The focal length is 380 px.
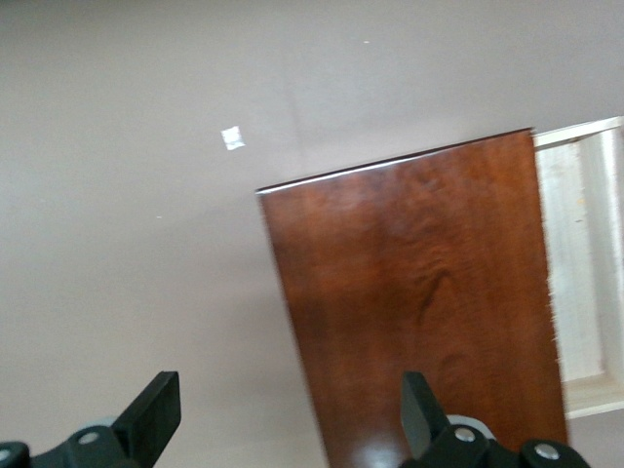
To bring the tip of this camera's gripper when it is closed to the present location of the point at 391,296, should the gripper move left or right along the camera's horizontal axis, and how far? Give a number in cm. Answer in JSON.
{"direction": "right", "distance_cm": 8.5}

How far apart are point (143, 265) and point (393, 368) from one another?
0.42m

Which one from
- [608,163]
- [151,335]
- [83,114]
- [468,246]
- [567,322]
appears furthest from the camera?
[151,335]

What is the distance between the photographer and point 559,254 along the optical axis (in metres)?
0.46

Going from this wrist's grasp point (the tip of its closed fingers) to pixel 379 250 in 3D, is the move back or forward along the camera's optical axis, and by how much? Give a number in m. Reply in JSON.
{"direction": "forward", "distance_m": 0.195}

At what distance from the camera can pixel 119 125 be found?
0.55m

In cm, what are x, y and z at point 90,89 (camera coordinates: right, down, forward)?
(-32.7, -21.7, 54.5)

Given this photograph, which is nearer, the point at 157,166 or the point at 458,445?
the point at 458,445

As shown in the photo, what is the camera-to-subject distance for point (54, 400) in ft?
2.11

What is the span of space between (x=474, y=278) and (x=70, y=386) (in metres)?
0.67

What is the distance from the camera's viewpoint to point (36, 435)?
656mm

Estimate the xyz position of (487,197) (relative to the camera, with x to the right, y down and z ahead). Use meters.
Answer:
(0.158, -0.037, 0.346)

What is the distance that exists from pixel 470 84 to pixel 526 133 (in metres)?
0.23

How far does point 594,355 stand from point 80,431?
1.904 ft

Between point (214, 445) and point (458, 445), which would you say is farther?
point (214, 445)

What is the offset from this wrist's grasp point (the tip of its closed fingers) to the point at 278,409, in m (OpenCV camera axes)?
(-0.051, 0.226, 0.466)

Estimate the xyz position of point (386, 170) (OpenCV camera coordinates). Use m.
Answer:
(0.065, -0.062, 0.346)

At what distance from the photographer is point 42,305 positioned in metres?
0.61

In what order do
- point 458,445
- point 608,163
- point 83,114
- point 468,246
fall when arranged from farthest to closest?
point 83,114 → point 608,163 → point 468,246 → point 458,445

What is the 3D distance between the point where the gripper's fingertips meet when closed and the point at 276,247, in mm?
208

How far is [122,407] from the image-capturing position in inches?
25.19

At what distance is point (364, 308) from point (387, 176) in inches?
5.07

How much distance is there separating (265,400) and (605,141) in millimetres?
583

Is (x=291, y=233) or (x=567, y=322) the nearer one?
(x=291, y=233)

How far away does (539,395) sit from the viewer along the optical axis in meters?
0.38

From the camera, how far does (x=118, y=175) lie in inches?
22.31

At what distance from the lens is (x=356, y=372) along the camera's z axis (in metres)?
0.39
